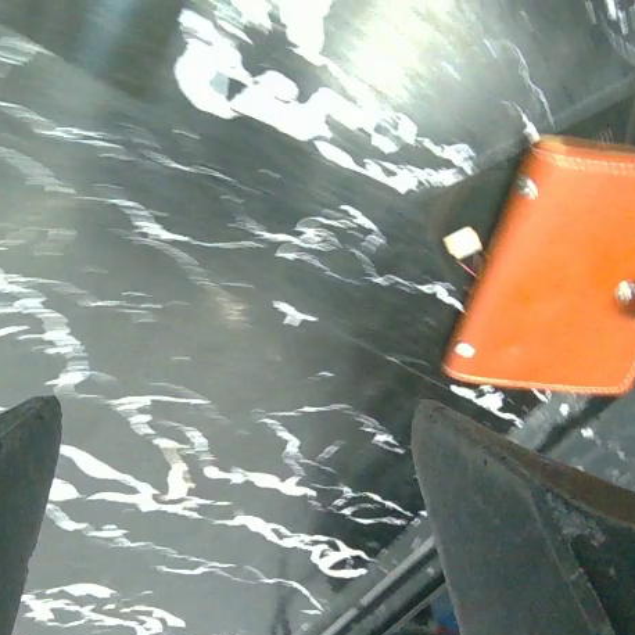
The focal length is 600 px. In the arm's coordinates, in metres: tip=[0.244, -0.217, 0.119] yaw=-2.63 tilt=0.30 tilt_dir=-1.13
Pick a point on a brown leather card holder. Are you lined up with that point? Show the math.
Brown leather card holder: pixel (617, 208)
Going straight down, the gripper lands at: (229, 234)
Offset right in the image ≈ 0.144 m
Offset up in the image ≈ 0.018 m
Image right, in the arm's axes = (cos(yaw), sin(yaw)) = (cos(-2.63), sin(-2.63)) = (-0.872, -0.490)
Image up, in the arm's axes = (-sin(yaw), cos(yaw)) = (0.490, -0.872)
Move = offset right * image right + offset up * image up = 0.144 * (-0.872, -0.490) + 0.018 * (0.490, -0.872) = (-0.117, -0.086) m
New position = tip + move = (0.244, -0.217) + (-0.117, -0.086) = (0.127, -0.303) m
Length of the move = sqrt((-0.117)^2 + (-0.086)^2) = 0.145 m
Lined up (within 0.02 m)? 0.145 >= 0.02, so no
